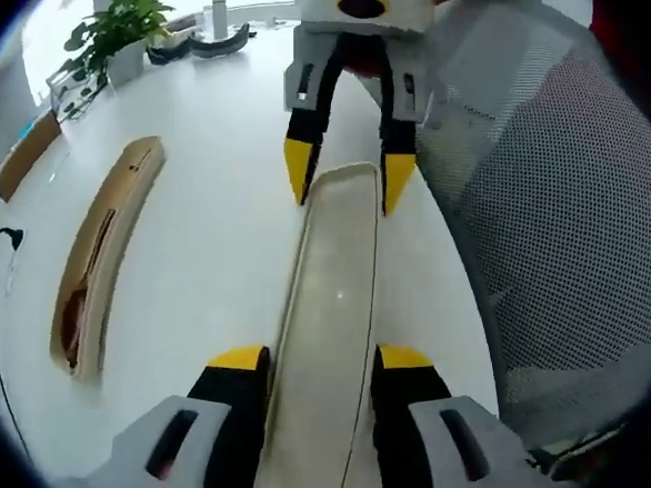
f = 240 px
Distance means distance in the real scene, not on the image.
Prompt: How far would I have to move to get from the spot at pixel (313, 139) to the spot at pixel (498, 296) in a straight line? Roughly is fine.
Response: Roughly 20cm

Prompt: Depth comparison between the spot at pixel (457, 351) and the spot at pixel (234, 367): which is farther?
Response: The spot at pixel (457, 351)

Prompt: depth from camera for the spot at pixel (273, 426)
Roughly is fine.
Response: Roughly 9cm

